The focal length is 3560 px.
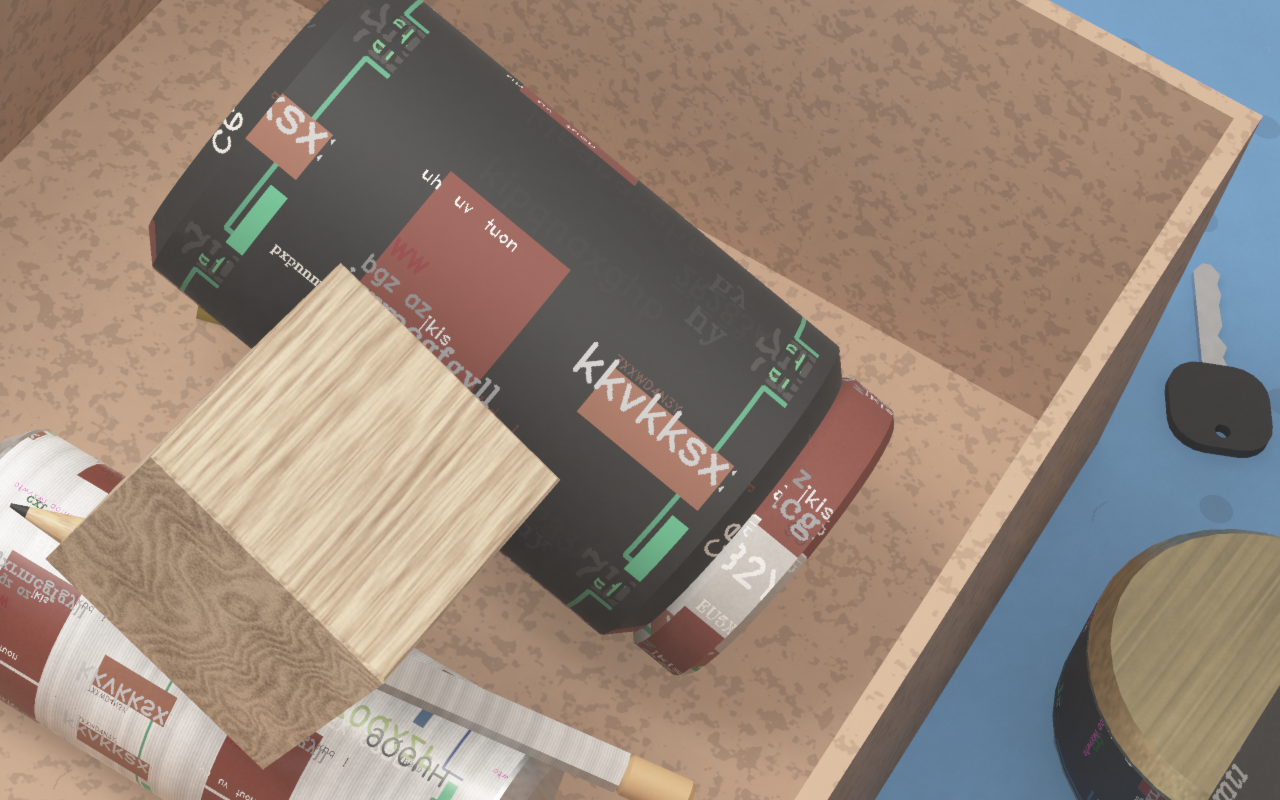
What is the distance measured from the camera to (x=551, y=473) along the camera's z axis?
0.686m

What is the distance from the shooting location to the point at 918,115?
817mm

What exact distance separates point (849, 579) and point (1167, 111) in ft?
0.431

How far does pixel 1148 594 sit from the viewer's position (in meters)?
0.796

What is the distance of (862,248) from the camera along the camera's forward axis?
85.5 cm

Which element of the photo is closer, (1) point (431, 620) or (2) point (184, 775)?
(1) point (431, 620)

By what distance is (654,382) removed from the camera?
0.736m

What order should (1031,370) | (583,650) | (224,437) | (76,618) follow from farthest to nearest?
(1031,370), (583,650), (76,618), (224,437)

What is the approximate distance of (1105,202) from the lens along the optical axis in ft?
2.644

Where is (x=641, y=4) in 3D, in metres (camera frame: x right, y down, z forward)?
(0.000, -0.093, 0.838)

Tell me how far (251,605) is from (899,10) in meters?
0.227

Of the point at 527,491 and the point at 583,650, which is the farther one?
the point at 583,650

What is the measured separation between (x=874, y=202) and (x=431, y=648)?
0.505ft

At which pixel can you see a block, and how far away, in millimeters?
[305, 521], 657 millimeters

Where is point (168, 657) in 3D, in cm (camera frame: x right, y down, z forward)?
(-9.2, 5.0, 69.2)

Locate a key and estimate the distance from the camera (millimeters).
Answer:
(1216, 388), 881 millimeters

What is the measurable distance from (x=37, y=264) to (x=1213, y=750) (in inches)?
11.47

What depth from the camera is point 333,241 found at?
28.80 inches

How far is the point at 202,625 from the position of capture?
2.219 feet
